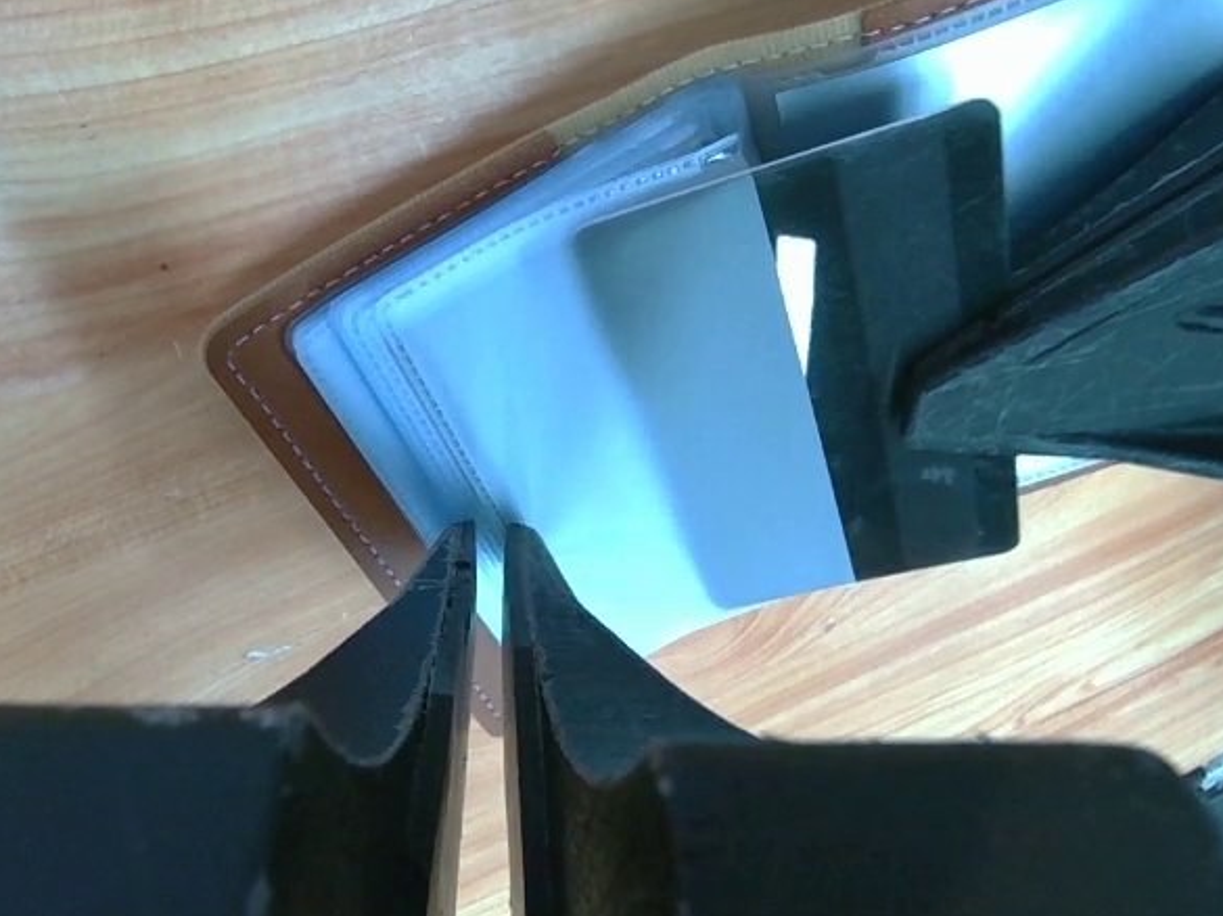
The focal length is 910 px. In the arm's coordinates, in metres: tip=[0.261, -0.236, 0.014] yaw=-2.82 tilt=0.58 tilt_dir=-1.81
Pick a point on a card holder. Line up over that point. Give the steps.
Card holder: pixel (1150, 5)
Spot straight below the gripper: (463, 511)
Gap right in the image ≈ 0.079 m
Gap up in the image ≈ 0.082 m
Image right, in the arm's axes = (cos(yaw), sin(yaw)) = (cos(-2.82), sin(-2.82)) = (-0.949, -0.316)
Image up, in the arm's axes = (-sin(yaw), cos(yaw)) = (0.316, -0.949)
Move = gap right * image right + gap up * image up = 0.079 * (-0.949, -0.316) + 0.082 * (0.316, -0.949) = (-0.049, -0.103) m
New position = tip + move = (0.261, -0.236) + (-0.049, -0.103) = (0.212, -0.339) m
Distance to move = sqrt((-0.049)^2 + (-0.103)^2) = 0.114 m
Lined up to begin with (within 0.02 m)? 0.114 >= 0.02, so no
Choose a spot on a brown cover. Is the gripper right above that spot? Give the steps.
Brown cover: pixel (251, 364)
Spot straight below the gripper: (463, 511)
Gap right in the image ≈ -0.034 m
Gap up in the image ≈ 0.033 m
Image right, in the arm's axes = (cos(yaw), sin(yaw)) = (cos(-2.82), sin(-2.82)) = (-0.949, -0.316)
Image up, in the arm's axes = (-sin(yaw), cos(yaw)) = (0.316, -0.949)
Move = gap right * image right + gap up * image up = -0.034 * (-0.949, -0.316) + 0.033 * (0.316, -0.949) = (0.043, -0.021) m
New position = tip + move = (0.261, -0.236) + (0.043, -0.021) = (0.304, -0.257) m
Distance to move = sqrt(0.043^2 + (-0.021)^2) = 0.048 m
Lined up (within 0.02 m)? 0.048 >= 0.02, so no
